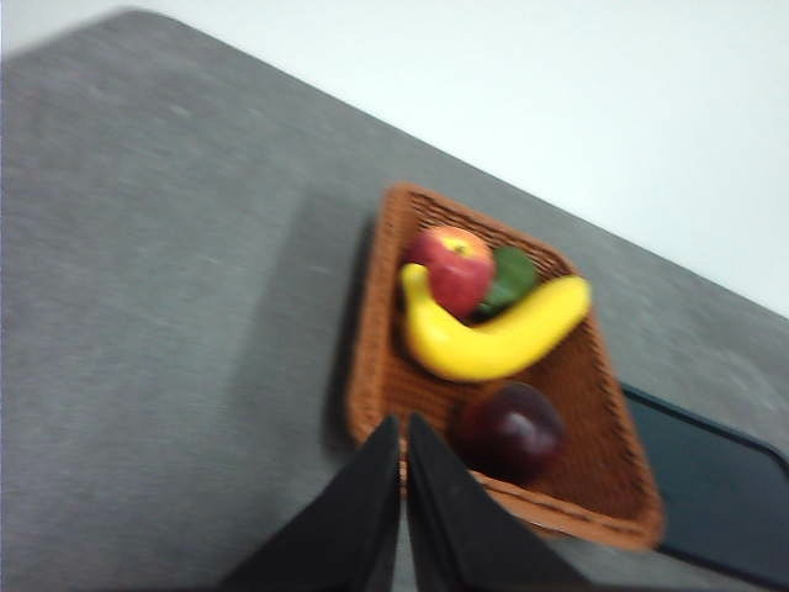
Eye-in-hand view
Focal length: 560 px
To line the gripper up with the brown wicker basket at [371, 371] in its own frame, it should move 0.7 in to the left and 2.7 in down.
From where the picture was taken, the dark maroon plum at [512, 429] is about 12.5 in away.
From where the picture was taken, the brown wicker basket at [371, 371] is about 11.6 in away.
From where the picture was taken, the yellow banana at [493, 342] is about 15.1 in away.
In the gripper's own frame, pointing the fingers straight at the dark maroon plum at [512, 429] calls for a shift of 2.4 in to the right and 4.4 in down.
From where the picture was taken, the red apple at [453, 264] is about 15.5 in away.
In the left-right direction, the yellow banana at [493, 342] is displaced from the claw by 2.4 in to the right.
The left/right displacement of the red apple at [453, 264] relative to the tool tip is 1.3 in to the right.
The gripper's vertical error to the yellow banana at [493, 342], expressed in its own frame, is 3.7 in down.
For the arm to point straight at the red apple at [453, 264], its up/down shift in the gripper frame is 1.8 in down.
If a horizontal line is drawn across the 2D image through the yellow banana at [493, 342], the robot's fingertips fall below it.
